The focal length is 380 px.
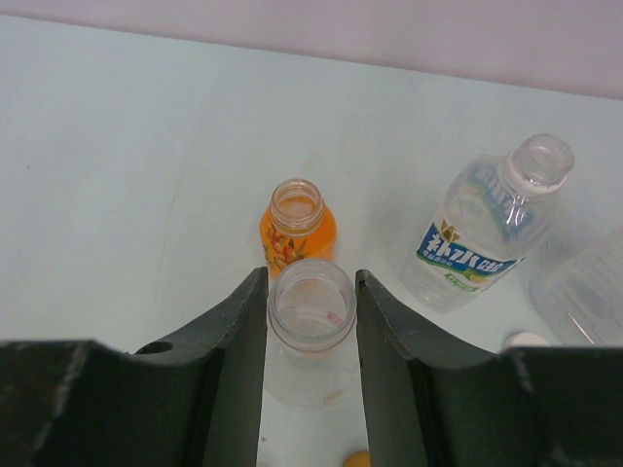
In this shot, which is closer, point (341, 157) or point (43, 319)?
point (43, 319)

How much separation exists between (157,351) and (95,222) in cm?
37.6

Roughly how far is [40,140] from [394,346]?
0.511 m

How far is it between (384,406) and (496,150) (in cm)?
43.3

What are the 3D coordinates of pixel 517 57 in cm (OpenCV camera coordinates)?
(25.1, -22.3, 47.0)

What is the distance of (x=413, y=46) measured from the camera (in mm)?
482

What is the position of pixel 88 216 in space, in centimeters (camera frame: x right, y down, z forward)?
(-23.7, -2.0, 39.3)

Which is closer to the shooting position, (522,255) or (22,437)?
(22,437)

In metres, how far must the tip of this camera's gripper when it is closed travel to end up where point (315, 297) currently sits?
0.014

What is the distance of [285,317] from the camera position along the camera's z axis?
154 mm

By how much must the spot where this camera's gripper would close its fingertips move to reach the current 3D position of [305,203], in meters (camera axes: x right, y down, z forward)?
(-0.006, -0.040, 0.125)

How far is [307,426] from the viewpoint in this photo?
307mm

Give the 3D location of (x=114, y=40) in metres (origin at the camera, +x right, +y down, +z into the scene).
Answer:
(-0.278, -0.270, 0.519)

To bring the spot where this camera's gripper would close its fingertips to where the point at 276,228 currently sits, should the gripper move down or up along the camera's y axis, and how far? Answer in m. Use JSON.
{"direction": "up", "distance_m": 0.023}

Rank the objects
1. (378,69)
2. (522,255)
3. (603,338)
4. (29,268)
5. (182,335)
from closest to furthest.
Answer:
(182,335) → (522,255) → (603,338) → (29,268) → (378,69)

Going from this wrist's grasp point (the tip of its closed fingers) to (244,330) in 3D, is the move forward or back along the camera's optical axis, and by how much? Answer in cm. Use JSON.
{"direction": "back", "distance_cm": 5.8}

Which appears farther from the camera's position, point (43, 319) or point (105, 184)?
point (105, 184)

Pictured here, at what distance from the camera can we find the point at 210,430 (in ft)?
0.210

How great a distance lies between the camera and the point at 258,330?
111 mm

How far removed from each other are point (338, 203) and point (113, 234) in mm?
233

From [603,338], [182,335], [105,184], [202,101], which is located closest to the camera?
[182,335]

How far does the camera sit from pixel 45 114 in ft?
1.498

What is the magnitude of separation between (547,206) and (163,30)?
21.01 inches

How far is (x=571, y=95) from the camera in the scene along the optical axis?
490mm

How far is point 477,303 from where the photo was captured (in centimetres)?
35.8

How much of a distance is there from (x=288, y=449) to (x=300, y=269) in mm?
214

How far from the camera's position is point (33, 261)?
0.368 meters
